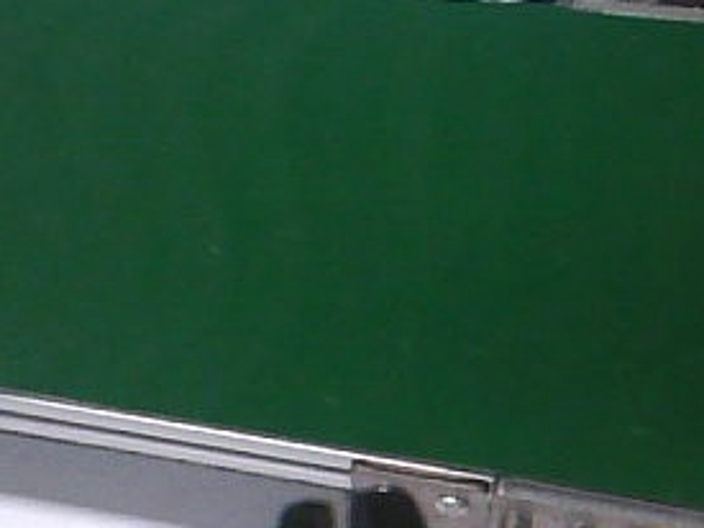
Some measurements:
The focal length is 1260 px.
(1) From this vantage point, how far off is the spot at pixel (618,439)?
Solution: 29.3 centimeters
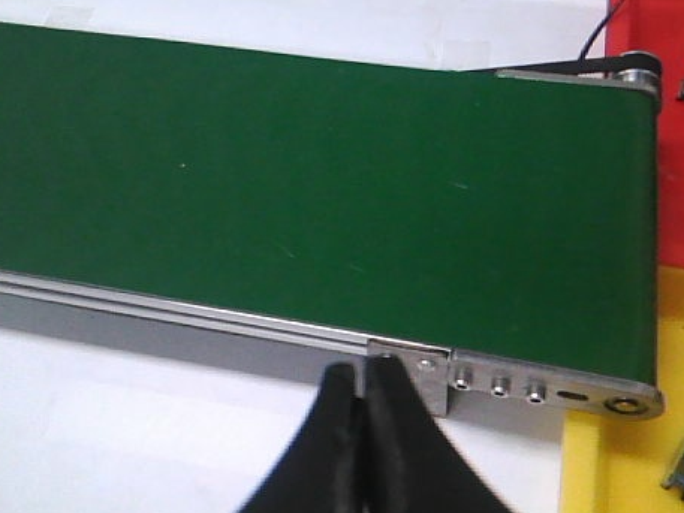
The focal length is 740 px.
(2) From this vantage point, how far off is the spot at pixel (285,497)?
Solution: 7.8 centimeters
